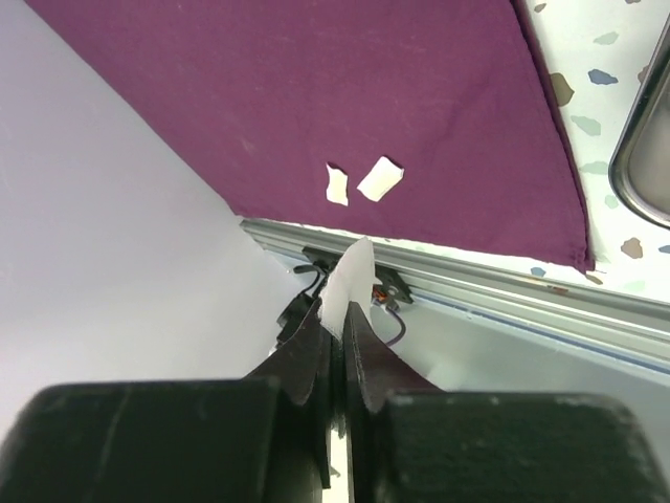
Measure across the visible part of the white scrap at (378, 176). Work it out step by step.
Physical span ≈ 2.2 cm
Edges: (371, 170), (390, 188)
Span in the image = √((390 − 371)² + (188 − 170)²) = 26 px
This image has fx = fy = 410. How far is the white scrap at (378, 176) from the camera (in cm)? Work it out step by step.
Depth = focal length × physical span ÷ span in the image = 410 × 2.2 ÷ 26 = 34.7 cm
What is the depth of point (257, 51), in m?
0.304
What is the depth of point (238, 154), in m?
0.501
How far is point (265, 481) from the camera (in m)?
0.035
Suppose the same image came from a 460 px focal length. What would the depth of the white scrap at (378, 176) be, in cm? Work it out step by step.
Depth = focal length × physical span ÷ span in the image = 460 × 2.2 ÷ 26 = 38.9 cm
